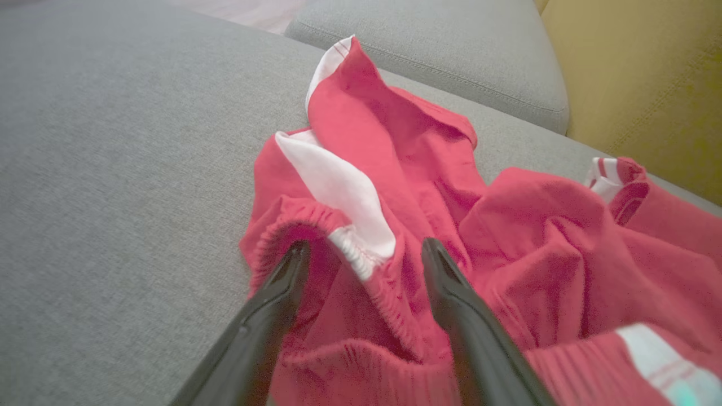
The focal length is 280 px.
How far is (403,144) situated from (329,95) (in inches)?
2.48

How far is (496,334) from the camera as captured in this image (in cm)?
6.7

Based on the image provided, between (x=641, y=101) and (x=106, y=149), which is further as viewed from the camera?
(x=641, y=101)

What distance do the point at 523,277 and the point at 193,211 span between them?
168 mm

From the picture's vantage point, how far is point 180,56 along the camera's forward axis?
0.252 metres

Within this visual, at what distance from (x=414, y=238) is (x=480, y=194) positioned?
4.8cm

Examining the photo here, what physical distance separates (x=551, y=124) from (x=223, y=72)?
0.507 metres

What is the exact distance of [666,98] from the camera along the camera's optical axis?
1.137 ft

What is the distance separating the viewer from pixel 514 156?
242 millimetres

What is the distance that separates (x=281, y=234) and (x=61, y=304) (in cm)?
11.6

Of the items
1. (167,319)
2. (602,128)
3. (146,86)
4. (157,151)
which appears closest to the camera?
(167,319)

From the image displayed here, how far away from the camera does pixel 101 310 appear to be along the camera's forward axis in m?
0.120

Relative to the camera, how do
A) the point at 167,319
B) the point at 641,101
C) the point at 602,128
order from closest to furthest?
the point at 167,319 → the point at 641,101 → the point at 602,128

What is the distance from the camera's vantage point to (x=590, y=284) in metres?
0.111

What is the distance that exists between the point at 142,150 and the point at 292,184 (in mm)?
114

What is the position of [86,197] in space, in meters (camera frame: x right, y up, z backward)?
(-0.154, 0.016, -0.150)

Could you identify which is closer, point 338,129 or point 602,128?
point 338,129

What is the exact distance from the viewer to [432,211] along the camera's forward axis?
158 mm

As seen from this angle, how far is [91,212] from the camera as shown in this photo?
5.71 inches

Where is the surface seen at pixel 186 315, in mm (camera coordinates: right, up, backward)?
(-79, -41, -124)

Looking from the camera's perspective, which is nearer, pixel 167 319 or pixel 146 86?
pixel 167 319

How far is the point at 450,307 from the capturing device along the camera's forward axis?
7.7cm

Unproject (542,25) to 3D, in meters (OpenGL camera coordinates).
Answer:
(0.529, 0.584, -0.783)
